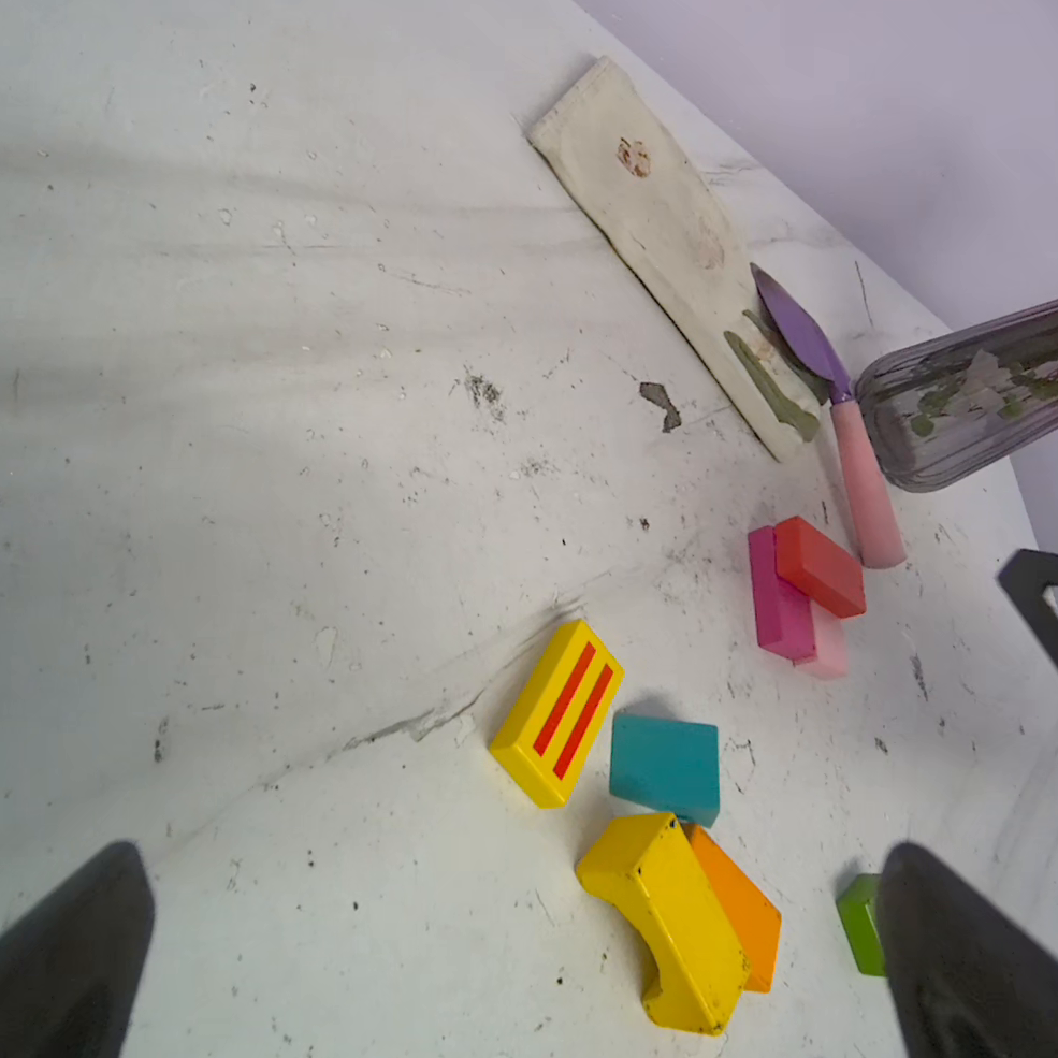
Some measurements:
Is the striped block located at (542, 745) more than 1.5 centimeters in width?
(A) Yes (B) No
A
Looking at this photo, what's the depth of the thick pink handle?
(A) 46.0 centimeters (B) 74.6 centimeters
A
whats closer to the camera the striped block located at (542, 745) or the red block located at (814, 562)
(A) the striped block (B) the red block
A
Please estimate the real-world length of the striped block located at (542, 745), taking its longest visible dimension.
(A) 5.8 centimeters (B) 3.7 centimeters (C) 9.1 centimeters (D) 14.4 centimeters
A
